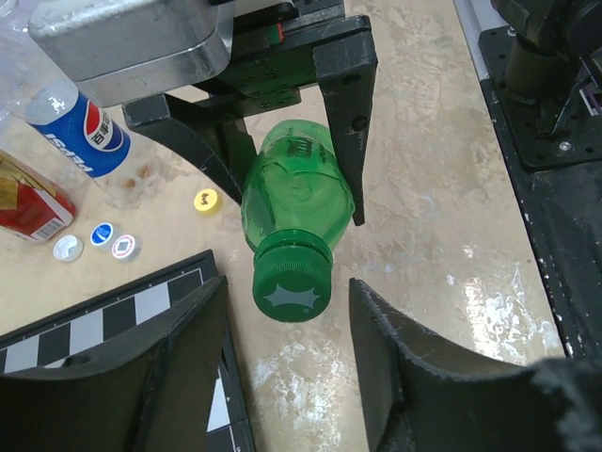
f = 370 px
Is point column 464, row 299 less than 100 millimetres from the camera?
No
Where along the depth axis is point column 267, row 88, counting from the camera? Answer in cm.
17.4
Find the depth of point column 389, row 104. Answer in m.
0.426
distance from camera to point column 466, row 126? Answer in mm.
388
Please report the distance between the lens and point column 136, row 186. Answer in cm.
44.0
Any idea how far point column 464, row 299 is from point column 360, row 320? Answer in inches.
8.7
